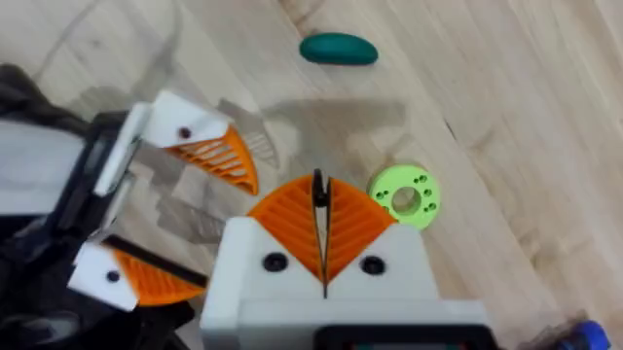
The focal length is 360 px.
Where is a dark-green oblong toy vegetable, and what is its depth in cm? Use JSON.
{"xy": [327, 48], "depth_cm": 39.7}
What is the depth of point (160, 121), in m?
0.25
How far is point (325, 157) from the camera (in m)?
0.45
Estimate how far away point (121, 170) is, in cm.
25.3
